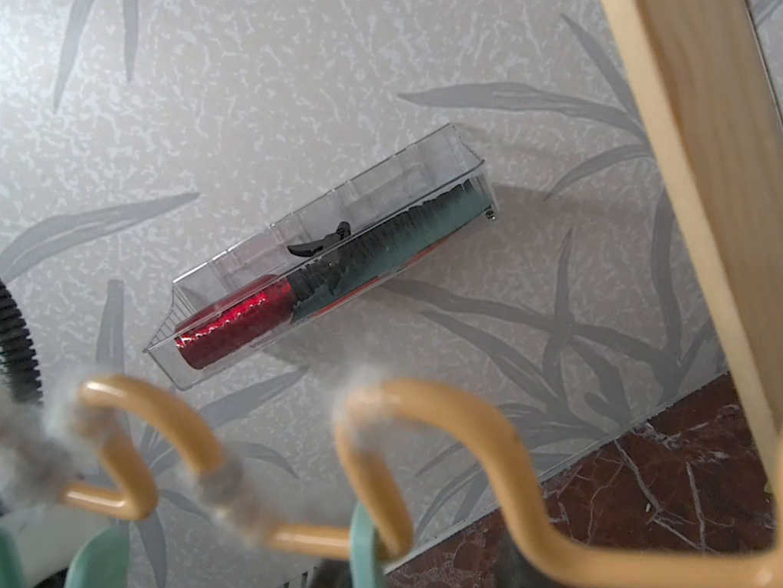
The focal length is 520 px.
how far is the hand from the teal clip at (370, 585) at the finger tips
~18 millimeters.
